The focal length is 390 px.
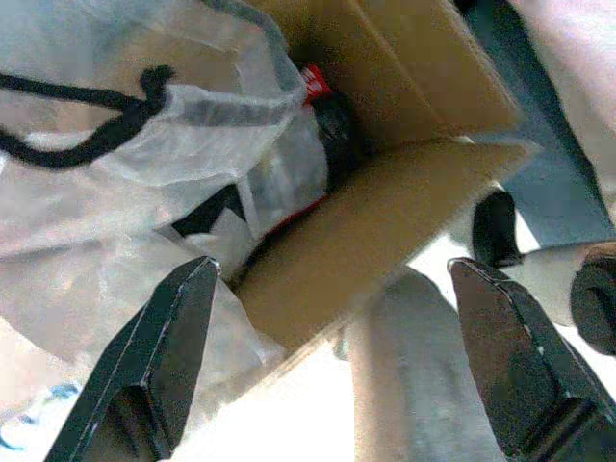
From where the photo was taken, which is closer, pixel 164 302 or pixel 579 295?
pixel 164 302

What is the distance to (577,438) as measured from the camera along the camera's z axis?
0.07 metres

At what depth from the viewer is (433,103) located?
0.33 meters

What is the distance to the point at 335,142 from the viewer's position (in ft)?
1.45

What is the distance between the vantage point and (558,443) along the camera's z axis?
0.07 meters

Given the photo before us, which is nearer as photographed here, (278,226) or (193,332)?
(193,332)

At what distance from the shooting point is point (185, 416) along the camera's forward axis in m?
0.09

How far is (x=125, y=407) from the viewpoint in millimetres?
66

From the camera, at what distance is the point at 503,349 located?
0.269ft

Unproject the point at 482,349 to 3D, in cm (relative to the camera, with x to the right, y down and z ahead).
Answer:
(4.0, 2.8, 9.2)

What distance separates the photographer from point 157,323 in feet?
0.25

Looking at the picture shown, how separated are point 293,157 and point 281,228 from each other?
0.08m

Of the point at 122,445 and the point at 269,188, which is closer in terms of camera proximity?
the point at 122,445

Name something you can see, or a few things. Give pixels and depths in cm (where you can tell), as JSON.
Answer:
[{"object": "dark bottle", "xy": [323, 125], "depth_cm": 43.1}, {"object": "clear plastic bag", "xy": [145, 163]}, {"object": "cardboard box", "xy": [385, 220]}]

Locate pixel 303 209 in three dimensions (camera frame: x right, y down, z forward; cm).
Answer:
(-0.8, -2.3, 43.3)

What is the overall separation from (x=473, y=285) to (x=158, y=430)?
7.7cm
